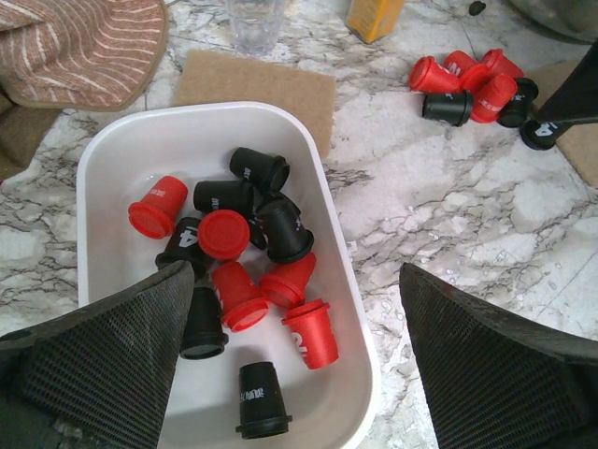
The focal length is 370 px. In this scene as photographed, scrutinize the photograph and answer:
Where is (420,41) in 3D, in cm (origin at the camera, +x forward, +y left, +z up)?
(42.0, -14.0, 21.3)

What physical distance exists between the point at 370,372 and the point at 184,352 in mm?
119

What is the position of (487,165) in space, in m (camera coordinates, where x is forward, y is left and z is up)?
(0.365, -0.189, 0.061)

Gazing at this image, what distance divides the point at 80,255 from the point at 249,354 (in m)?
0.131

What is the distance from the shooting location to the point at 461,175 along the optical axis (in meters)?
0.356

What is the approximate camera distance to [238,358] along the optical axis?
0.868 feet

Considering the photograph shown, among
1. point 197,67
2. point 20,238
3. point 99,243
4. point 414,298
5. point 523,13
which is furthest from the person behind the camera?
point 523,13

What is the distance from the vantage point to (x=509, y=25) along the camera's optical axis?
453 millimetres

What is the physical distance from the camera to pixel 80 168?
236mm

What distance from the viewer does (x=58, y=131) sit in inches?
12.48

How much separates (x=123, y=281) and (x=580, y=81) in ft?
1.304

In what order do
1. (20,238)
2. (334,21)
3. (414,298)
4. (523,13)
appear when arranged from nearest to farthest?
(414,298) → (20,238) → (334,21) → (523,13)

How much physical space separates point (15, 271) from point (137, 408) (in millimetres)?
236

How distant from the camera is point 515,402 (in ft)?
0.229

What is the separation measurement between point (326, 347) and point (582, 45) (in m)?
0.500

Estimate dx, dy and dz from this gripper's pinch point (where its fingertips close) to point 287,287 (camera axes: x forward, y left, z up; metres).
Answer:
(0.105, 0.002, -0.025)

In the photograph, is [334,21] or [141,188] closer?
[141,188]

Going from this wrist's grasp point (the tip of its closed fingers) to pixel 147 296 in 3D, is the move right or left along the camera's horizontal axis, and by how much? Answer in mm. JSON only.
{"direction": "left", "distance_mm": 38}

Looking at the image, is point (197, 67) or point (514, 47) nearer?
point (197, 67)

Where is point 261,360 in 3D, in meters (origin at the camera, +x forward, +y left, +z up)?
(0.266, 0.027, -0.098)

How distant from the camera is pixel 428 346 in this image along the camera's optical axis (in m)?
0.117

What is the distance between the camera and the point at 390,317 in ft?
0.963

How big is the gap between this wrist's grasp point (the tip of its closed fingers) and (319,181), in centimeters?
12.0

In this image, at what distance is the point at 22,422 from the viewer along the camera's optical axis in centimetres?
6.3

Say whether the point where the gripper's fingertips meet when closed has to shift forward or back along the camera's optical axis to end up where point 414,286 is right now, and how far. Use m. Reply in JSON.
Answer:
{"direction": "back", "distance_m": 0.018}

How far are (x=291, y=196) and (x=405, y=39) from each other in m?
0.250

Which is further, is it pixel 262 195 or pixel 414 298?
pixel 262 195
